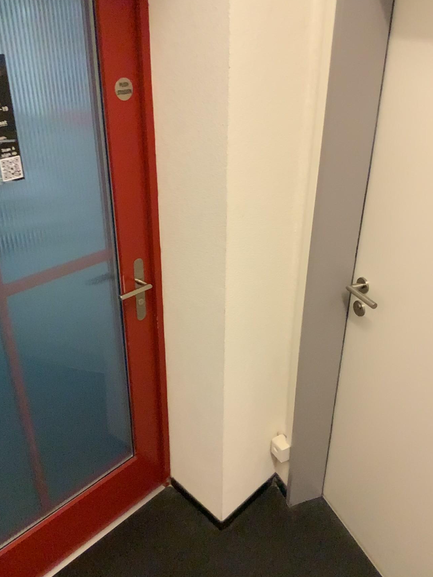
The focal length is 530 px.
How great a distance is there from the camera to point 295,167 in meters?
1.62

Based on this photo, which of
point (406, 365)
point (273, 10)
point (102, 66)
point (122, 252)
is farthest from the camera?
point (122, 252)

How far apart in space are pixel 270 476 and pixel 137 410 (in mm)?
624

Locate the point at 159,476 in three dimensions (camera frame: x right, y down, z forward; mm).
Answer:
(-232, 770, 2200)

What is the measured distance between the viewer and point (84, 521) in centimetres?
198

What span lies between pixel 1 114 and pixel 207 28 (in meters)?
0.54

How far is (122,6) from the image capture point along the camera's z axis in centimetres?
137

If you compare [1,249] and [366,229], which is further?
[1,249]

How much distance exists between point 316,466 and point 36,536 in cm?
105

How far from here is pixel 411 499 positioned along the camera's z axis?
5.47 ft

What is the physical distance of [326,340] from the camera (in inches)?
72.3

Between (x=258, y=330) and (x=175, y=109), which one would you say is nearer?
(x=175, y=109)

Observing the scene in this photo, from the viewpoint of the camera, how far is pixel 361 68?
4.58 ft

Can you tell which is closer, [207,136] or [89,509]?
[207,136]

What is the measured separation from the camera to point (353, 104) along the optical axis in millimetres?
1437

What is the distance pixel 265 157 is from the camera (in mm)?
1491

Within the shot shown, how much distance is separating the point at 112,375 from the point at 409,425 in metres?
0.98

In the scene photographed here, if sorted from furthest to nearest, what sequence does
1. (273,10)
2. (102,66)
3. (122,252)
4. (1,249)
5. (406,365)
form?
(1,249) > (122,252) > (406,365) > (102,66) > (273,10)

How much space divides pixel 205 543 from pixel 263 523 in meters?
0.24

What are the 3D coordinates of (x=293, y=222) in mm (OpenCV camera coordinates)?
(245, -211, 1697)

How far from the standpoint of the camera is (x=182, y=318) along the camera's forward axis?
1780 millimetres

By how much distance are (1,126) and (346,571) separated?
184cm

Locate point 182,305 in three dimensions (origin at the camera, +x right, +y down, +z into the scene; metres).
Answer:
(-0.11, 0.06, 1.76)
